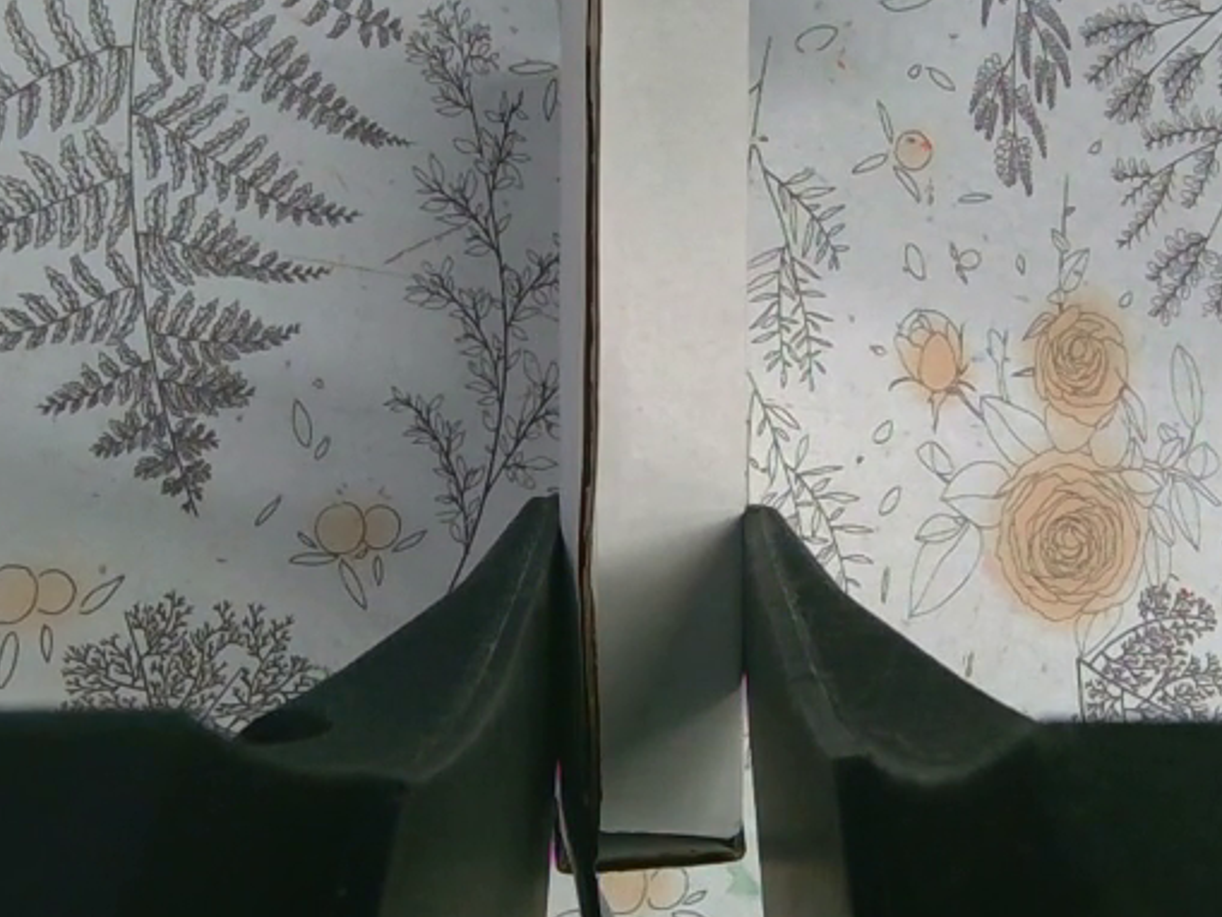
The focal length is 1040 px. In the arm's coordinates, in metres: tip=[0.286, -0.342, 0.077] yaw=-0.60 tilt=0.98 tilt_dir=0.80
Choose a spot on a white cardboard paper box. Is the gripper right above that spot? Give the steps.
White cardboard paper box: pixel (654, 87)
Spot straight below the gripper: (662, 522)
Gap right in the picture ≈ -0.006 m
Gap up in the picture ≈ 0.058 m
Picture right, in the arm's axes = (cos(yaw), sin(yaw)) = (cos(-0.60), sin(-0.60)) = (0.825, -0.565)
Picture up, in the arm's axes = (-sin(yaw), cos(yaw)) = (0.565, 0.825)
Move = gap right × picture right + gap up × picture up = -0.006 × (0.825, -0.565) + 0.058 × (0.565, 0.825) = (0.028, 0.051) m
New position = tip + move = (0.286, -0.342) + (0.028, 0.051) = (0.314, -0.291) m
Distance to move = √(0.028² + 0.051²) = 0.058 m
Lined up (within 0.02 m)? 0.058 ≥ 0.02, so no
